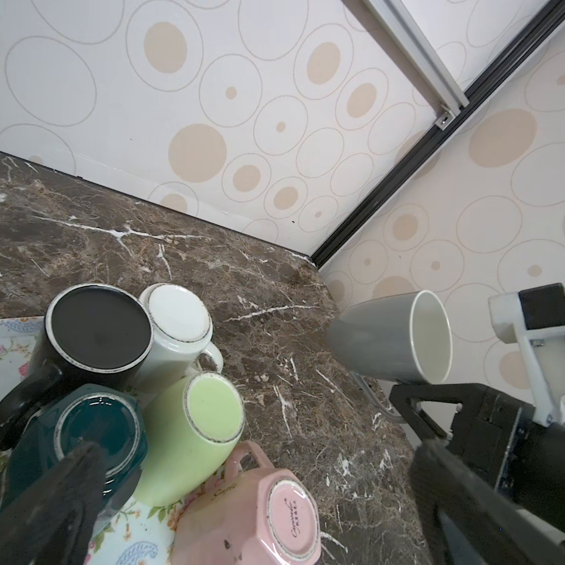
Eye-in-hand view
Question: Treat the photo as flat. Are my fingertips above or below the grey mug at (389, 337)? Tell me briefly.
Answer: The fingertips appear below the grey mug at (389, 337) in the photo.

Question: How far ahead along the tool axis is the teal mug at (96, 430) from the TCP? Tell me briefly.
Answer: Around 0.066 m forward.

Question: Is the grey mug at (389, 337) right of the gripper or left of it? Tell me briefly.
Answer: Right.

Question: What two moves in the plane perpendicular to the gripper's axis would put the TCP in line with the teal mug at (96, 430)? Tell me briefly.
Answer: You'd move 0.093 m left and 0.068 m down.

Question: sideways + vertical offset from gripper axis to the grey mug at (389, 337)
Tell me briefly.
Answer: Shift 0.121 m right and 0.084 m down.

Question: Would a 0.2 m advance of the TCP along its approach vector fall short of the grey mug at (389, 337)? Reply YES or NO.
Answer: NO

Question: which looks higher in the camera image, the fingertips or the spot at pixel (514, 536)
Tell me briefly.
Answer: In the camera image, the fingertips appear higher than the spot at pixel (514, 536).

